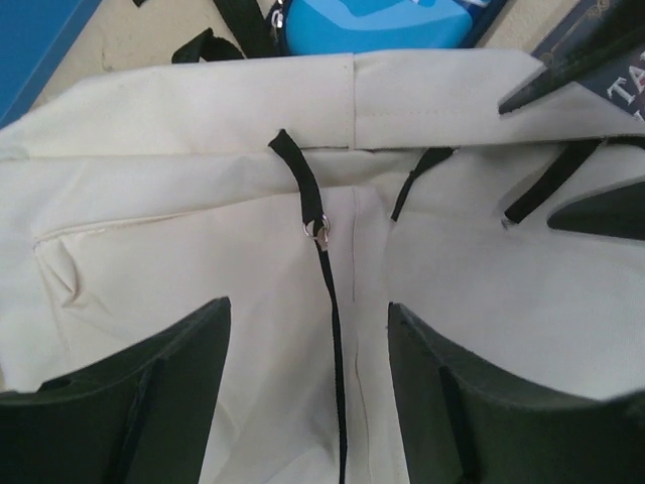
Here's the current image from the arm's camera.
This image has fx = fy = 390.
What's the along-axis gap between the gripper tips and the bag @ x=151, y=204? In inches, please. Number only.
2.8

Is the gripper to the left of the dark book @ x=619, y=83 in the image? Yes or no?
yes

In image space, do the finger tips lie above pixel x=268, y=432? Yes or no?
yes

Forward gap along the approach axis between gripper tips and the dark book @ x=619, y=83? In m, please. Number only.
0.122

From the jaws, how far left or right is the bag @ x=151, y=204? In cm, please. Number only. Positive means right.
-8.3

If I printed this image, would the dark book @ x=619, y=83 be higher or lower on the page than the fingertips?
higher

